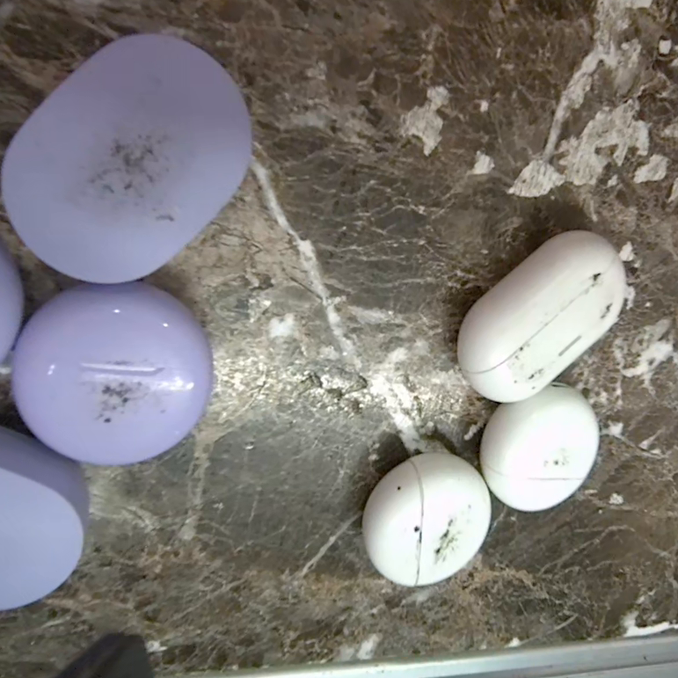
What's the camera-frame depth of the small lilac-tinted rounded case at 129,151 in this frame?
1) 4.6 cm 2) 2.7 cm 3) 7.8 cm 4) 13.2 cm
4) 13.2 cm
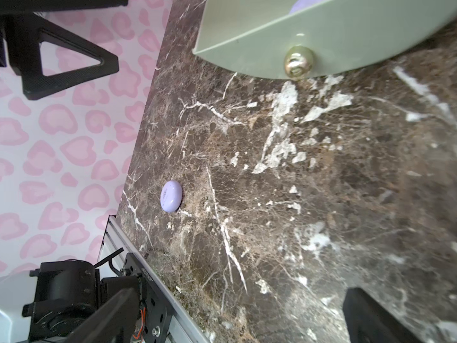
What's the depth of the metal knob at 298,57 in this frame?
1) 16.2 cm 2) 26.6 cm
1) 16.2 cm
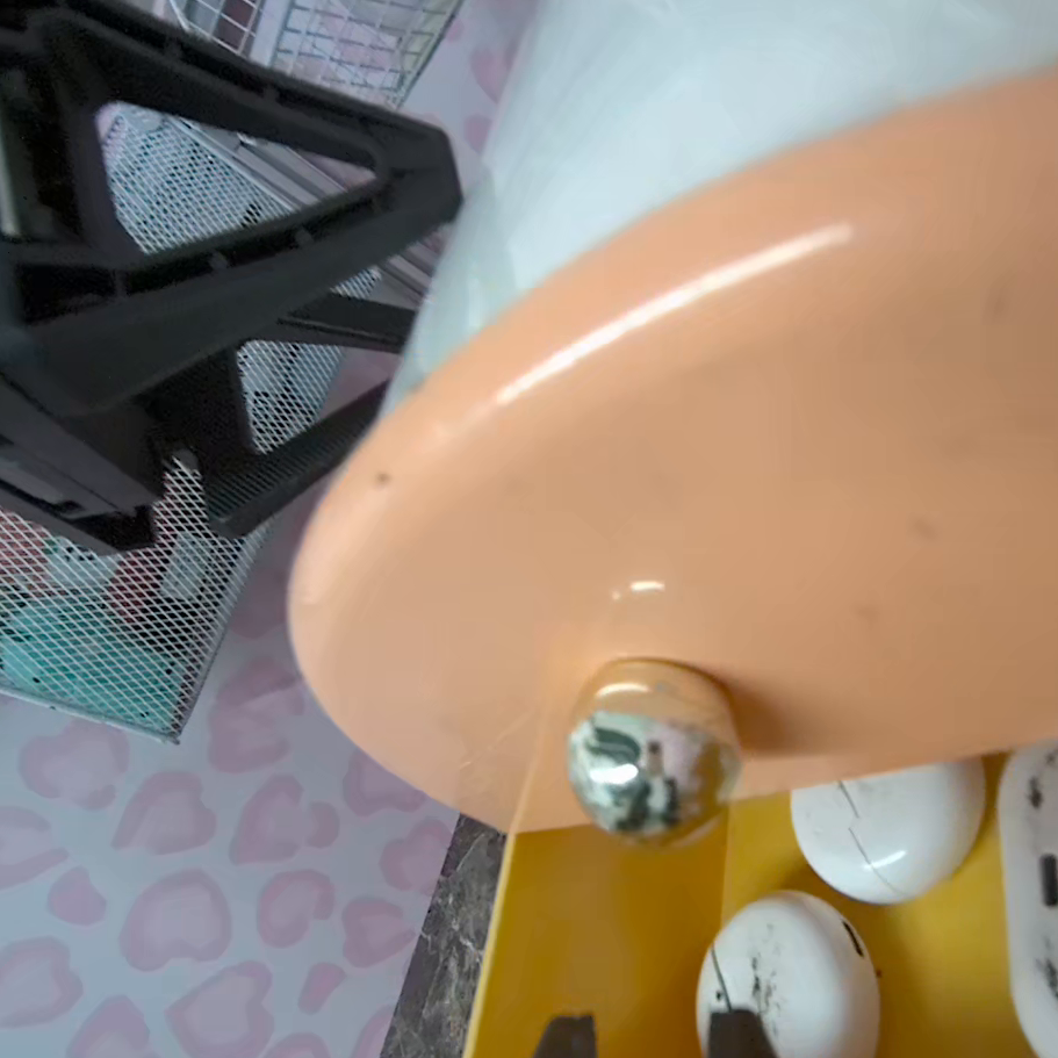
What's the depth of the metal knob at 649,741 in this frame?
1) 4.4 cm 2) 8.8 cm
2) 8.8 cm
